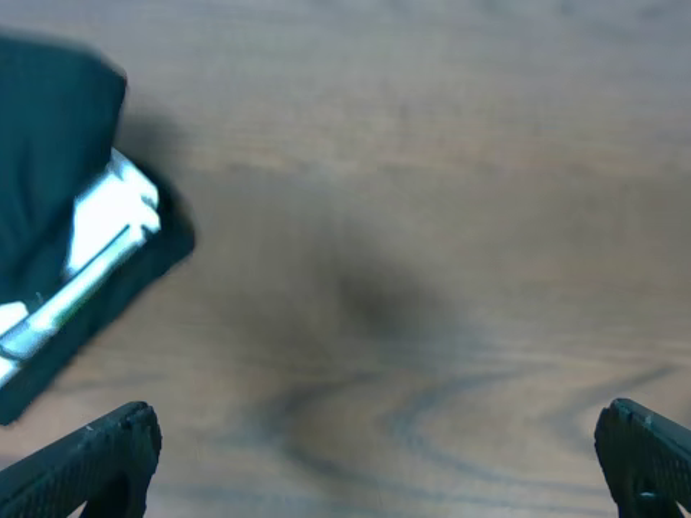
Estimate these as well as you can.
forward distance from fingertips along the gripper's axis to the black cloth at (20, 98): 202 millimetres
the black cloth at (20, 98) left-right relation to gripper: Left
